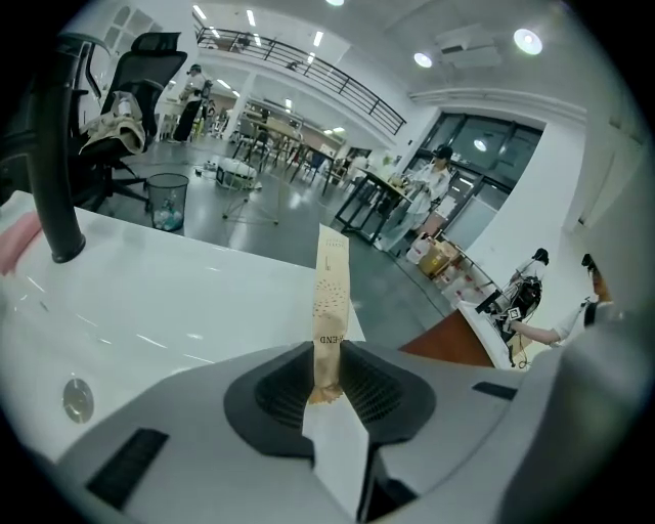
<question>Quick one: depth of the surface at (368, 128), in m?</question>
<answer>4.20 m</answer>
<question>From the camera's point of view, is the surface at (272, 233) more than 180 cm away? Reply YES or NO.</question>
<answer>NO</answer>
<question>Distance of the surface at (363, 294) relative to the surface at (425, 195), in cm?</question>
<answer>137 cm</answer>
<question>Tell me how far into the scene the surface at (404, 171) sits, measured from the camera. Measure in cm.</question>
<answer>445 cm</answer>
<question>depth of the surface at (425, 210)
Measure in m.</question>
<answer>1.62 m</answer>
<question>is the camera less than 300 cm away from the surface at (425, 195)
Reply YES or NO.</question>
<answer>YES</answer>
